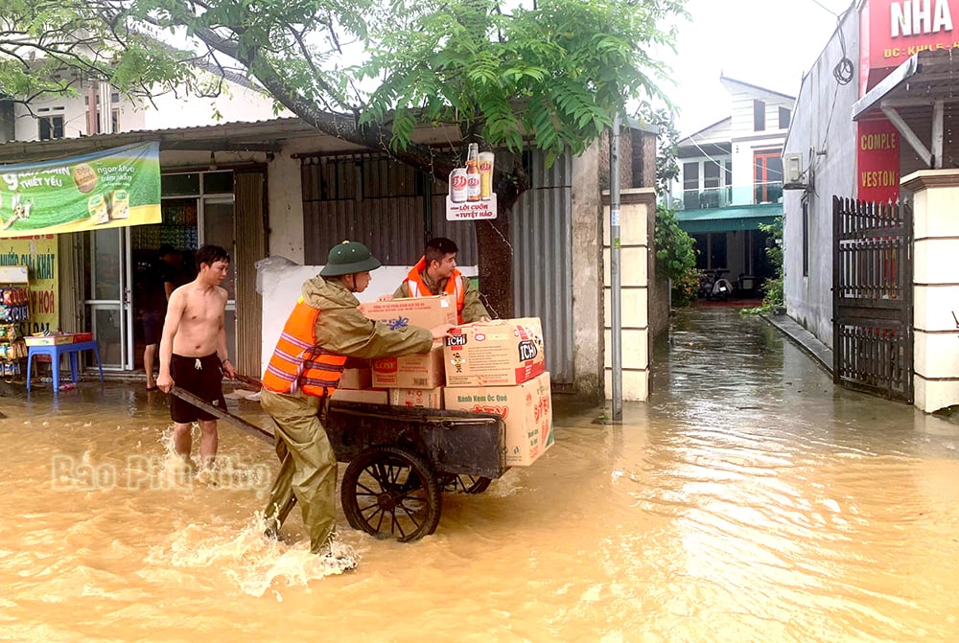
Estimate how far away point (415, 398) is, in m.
4.535
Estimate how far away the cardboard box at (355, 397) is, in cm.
468.8
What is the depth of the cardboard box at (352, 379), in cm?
471.1
